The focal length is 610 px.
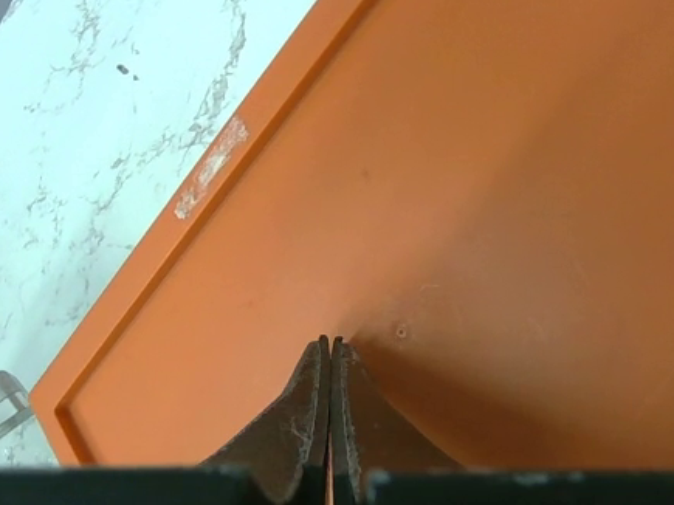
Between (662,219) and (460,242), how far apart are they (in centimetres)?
4.2

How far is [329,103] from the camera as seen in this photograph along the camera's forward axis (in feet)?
0.540

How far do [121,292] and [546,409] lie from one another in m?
0.131

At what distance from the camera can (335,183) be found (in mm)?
161

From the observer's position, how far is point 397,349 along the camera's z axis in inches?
5.74

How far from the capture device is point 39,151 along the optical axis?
1.550 feet

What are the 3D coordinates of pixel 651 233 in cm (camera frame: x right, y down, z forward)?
(6.3, -0.4, 12.1)

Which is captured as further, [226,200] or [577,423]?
[226,200]

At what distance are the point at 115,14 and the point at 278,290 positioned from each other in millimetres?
368

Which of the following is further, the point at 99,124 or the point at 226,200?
the point at 99,124

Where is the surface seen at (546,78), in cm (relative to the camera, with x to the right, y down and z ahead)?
(4.7, -3.9, 13.6)

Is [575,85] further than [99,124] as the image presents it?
No

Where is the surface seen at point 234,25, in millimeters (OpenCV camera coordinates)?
(-64, -143, 386)

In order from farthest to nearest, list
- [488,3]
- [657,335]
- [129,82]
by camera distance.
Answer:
[129,82] > [488,3] > [657,335]

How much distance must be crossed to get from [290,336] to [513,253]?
0.204 feet

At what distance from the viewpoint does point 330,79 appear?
0.542 feet

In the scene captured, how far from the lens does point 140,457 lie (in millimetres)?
182

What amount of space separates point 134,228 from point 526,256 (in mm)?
326

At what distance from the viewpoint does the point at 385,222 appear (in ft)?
0.499

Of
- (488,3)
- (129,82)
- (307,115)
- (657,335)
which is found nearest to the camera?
(657,335)

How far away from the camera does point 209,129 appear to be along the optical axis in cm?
38.3

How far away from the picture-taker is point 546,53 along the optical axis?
0.137m

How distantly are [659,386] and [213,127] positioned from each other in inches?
12.50
